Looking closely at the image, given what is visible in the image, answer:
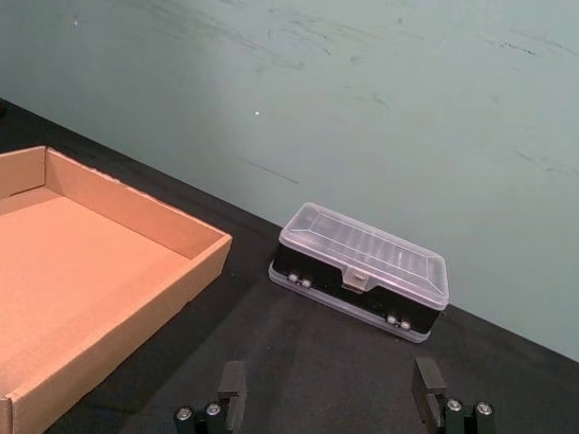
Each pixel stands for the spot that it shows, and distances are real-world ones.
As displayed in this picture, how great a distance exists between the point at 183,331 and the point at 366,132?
480 millimetres

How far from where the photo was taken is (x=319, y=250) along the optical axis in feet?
1.170

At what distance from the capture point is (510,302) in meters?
0.678

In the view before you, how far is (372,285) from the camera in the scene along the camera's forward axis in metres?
0.352

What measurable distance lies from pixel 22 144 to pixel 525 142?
650mm

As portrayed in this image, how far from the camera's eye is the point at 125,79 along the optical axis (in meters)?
0.808

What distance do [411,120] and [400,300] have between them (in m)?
0.380

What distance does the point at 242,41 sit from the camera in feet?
2.300

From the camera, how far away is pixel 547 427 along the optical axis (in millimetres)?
317

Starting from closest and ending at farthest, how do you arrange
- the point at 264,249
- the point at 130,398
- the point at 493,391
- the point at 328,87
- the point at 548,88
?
the point at 130,398 → the point at 493,391 → the point at 264,249 → the point at 548,88 → the point at 328,87

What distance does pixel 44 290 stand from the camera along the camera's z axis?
28.7cm

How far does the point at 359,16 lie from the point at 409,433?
1.859 feet

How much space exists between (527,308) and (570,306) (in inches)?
2.38

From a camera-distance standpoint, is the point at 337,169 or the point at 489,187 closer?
the point at 489,187

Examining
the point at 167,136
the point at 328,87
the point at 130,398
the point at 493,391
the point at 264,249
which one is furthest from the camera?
the point at 167,136

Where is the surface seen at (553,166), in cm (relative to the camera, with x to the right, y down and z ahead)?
(38.1, -7.3, 59.2)

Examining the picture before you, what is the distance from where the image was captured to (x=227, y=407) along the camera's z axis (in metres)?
0.137

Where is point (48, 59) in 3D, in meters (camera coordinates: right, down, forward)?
(-0.491, -0.320, 0.860)

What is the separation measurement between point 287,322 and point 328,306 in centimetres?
5.2

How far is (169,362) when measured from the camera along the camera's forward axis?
268 millimetres

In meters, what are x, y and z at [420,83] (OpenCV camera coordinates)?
(0.196, -0.200, 0.622)

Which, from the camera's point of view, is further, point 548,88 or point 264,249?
point 548,88

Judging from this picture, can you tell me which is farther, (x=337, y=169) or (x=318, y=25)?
(x=337, y=169)
